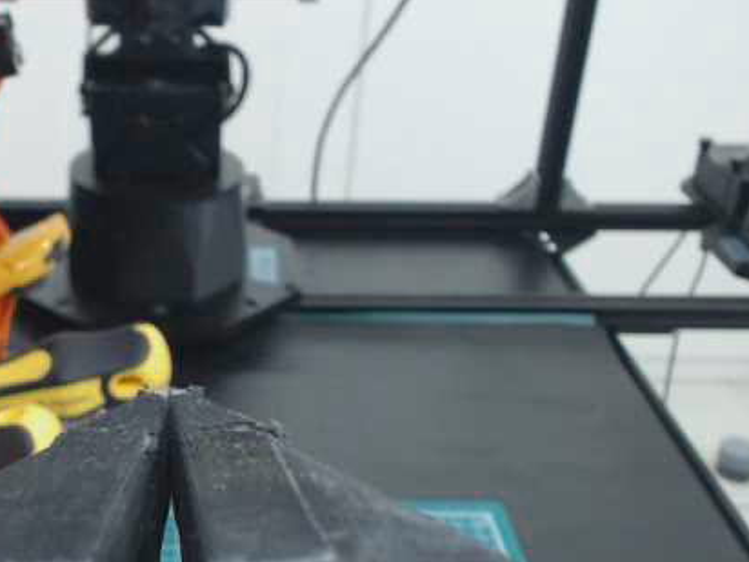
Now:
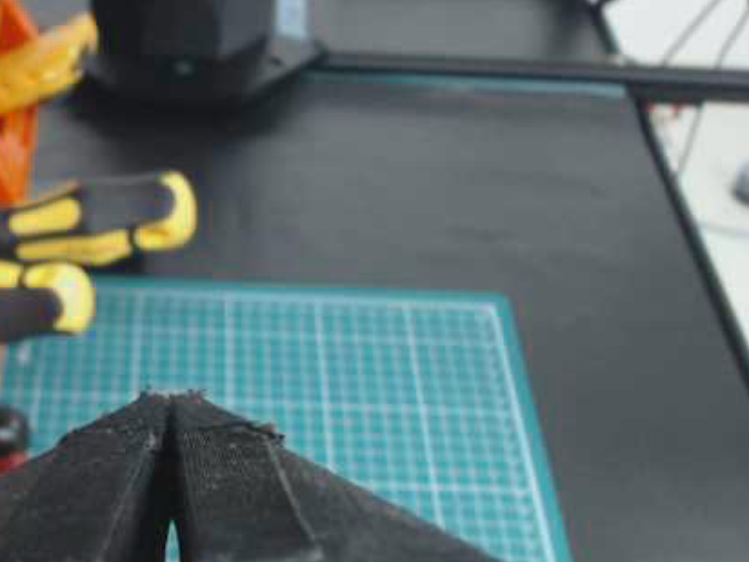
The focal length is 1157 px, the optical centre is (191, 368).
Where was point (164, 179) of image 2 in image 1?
[138, 327]
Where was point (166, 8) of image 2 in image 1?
[141, 253]
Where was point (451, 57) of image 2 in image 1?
[422, 295]
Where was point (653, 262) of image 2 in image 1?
[648, 469]
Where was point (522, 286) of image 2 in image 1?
[517, 495]
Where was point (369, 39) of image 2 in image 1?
[341, 286]
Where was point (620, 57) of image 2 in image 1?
[589, 293]
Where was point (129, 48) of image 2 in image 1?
[107, 295]
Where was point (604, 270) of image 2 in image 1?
[599, 477]
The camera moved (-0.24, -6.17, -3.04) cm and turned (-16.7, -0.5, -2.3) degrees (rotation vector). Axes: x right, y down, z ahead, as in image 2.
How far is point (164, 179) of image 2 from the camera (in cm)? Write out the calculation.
Same point in image 1: (138, 327)
Lens distortion: small
With the camera's turn undone = (138, 327) rotated by (16.7, 0.5, 2.3) degrees = (154, -26)
Parallax in y = -26 - 179 = -205 px
Pixels from centre = -26 - 368 = -394 px
Depth = (focal length · move down - pixels from centre · move ahead) / parallax = (1157 · (-6.17) - (-394) · (-3.04)) / (-205) = (-7138.69 - 1197.76) / (-205) = -8336.45 / (-205) = 40.7 cm
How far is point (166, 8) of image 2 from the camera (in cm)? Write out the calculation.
Same point in image 1: (141, 253)
Lens distortion: small
With the camera's turn undone = (141, 253) rotated by (16.7, 0.5, 2.3) degrees = (160, -110)
Parallax in y = -110 - 8 = -118 px
Pixels from centre = -110 - 368 = -478 px
Depth = (focal length · move down - pixels from centre · move ahead) / parallax = (1157 · (-6.17) - (-478) · (-3.04)) / (-118) = (-7138.69 - 1453.12) / (-118) = -8591.81 / (-118) = 72.8 cm
